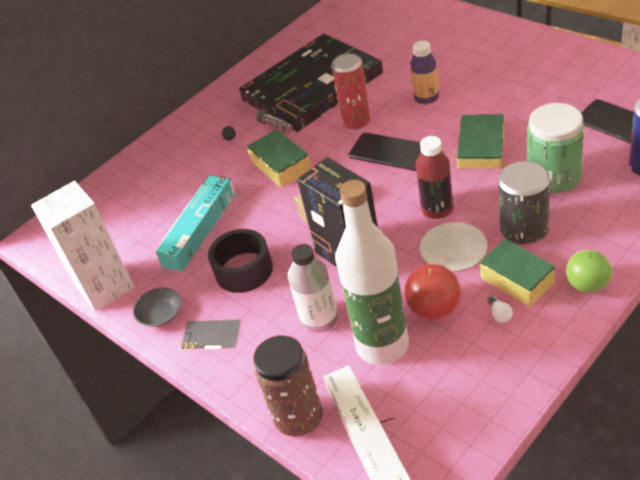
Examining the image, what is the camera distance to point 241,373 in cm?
126.2

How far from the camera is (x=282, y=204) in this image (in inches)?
59.00

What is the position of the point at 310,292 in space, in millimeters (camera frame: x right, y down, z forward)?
(-13, 73, 1227)

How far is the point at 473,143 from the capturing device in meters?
1.482

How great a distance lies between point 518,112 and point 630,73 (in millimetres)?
221

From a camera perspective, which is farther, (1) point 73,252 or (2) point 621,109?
(2) point 621,109

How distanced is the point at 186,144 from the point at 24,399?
880 millimetres

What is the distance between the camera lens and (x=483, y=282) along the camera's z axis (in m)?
1.304

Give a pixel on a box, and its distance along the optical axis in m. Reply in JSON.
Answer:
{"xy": [84, 245], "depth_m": 1.314}

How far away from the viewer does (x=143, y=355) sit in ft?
4.324

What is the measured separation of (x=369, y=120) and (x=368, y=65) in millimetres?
142

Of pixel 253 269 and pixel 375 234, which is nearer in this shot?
pixel 375 234

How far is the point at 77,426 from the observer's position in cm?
206.0

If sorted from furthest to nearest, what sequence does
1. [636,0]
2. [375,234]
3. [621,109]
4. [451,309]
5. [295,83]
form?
[636,0], [295,83], [621,109], [451,309], [375,234]

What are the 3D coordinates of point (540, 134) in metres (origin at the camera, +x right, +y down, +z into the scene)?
(0.334, -0.160, 1.335)

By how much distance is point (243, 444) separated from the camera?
194.9 cm

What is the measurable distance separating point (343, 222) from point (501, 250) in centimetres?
23.7

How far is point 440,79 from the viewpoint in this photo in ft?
5.477

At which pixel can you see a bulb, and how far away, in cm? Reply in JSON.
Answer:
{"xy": [499, 309], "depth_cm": 123.1}
